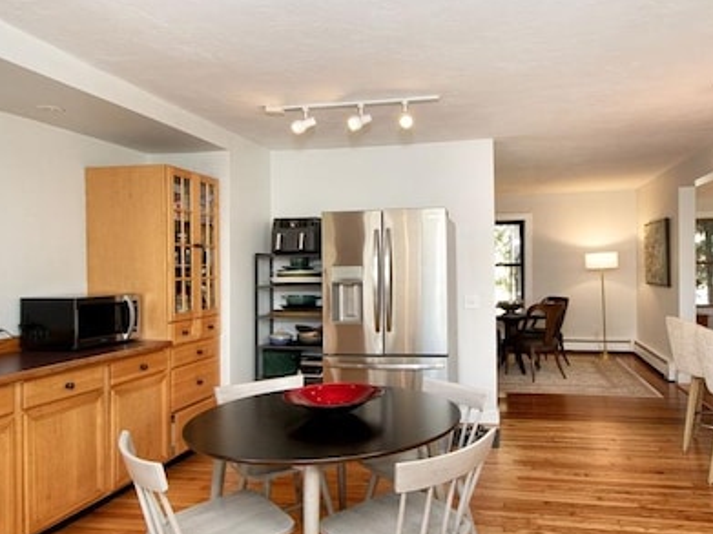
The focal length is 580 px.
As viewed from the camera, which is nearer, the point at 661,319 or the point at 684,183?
the point at 684,183

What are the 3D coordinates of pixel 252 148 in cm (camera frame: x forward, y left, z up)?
(488, 88, 101)

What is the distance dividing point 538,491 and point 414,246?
69.1 inches

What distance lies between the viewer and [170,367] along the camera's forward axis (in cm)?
396

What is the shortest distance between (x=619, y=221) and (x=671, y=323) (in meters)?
4.44

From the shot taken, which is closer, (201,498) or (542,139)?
(201,498)

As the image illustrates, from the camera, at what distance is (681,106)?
3.77 metres

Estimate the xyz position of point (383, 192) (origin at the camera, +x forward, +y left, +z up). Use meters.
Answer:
(5.01, -0.24, 0.65)

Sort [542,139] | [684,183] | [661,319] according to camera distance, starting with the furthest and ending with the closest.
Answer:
[661,319] → [684,183] → [542,139]

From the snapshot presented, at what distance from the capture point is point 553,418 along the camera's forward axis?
5.06 metres

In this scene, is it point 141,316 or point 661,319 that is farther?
point 661,319

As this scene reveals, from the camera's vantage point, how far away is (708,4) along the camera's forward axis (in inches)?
89.4

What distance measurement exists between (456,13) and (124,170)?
2512 mm

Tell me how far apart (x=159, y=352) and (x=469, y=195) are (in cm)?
270

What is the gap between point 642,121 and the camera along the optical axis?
4.16 m

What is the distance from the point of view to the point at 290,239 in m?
4.82

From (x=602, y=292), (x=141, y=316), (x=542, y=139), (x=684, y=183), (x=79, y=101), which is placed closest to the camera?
(x=79, y=101)

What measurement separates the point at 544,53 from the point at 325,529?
236 centimetres

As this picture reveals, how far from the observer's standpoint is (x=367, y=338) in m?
4.28

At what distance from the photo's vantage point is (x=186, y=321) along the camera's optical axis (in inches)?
161

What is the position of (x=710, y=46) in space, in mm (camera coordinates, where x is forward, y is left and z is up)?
(2721, -1725, 1075)

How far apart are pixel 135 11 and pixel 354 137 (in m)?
2.50

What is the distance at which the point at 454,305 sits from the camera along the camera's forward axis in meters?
4.82
